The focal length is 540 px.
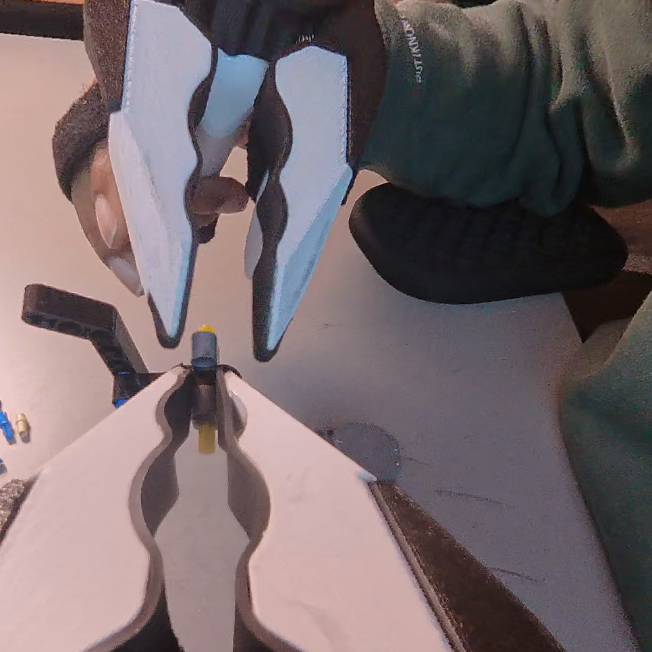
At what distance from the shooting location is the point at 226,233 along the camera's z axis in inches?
16.00

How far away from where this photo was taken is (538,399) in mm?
337

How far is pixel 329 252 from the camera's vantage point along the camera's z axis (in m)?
0.408

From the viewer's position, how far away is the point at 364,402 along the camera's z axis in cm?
30.9

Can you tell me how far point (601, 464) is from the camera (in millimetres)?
287

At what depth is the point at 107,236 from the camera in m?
0.194

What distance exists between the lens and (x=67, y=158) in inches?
8.21

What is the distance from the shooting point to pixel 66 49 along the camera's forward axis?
601mm

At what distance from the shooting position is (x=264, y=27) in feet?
0.646
